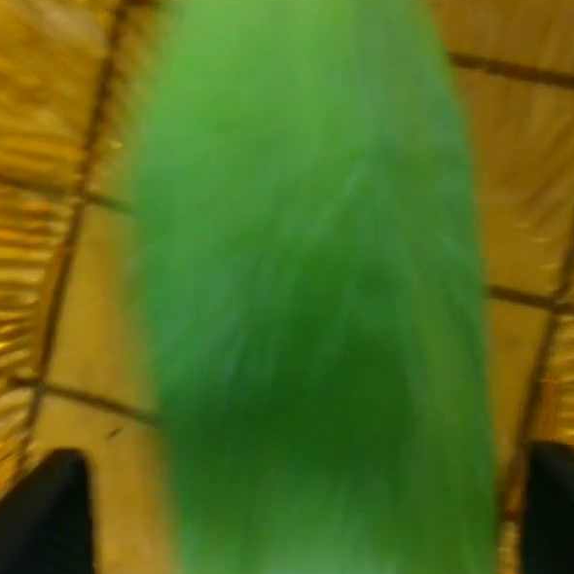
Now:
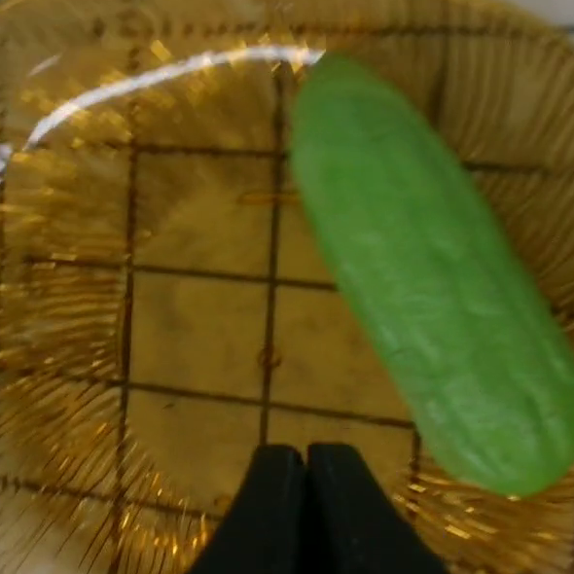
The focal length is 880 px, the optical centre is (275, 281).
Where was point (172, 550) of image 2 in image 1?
out of view
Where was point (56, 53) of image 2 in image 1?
out of view
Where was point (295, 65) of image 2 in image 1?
out of view
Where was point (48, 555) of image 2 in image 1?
out of view
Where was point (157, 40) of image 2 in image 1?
out of view
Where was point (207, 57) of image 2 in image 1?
out of view
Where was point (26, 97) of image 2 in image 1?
out of view
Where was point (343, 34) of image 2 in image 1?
out of view
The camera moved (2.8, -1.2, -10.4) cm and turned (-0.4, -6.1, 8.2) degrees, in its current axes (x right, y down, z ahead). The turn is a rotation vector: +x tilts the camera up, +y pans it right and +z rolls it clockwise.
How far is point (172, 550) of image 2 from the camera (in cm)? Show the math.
In image 1: out of view, so can't triangulate
Depth ~ 28.9 cm
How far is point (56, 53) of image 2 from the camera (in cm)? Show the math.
In image 1: out of view, so can't triangulate
Depth ~ 25.7 cm
